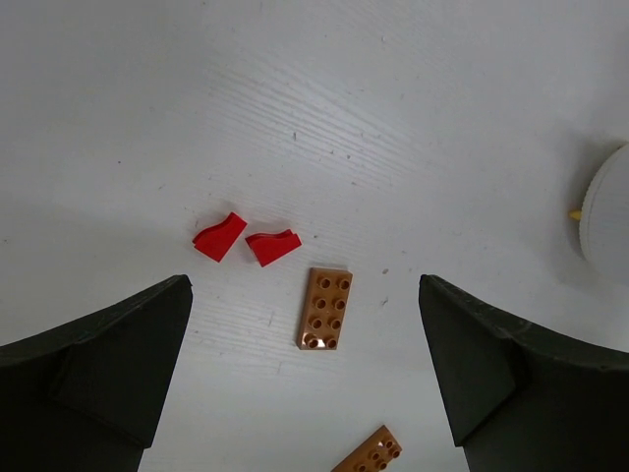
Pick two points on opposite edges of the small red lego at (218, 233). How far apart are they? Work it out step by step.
Physical size ≈ 3.1 cm
Edges: (204, 253), (233, 214)
Size in the image = √((233 − 204)² + (253 − 214)²) = 49 px
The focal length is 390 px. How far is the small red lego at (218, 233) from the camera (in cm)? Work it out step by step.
Distance = focal length × physical size / size in the image = 390 × 3.1 / 49 = 24.7 cm
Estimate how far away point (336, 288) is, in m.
0.291
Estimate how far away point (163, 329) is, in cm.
12.8
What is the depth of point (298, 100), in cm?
25.8
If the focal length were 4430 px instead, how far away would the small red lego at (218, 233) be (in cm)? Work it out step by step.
Distance = focal length × physical size / size in the image = 4430 × 3.1 / 49 = 280.3 cm
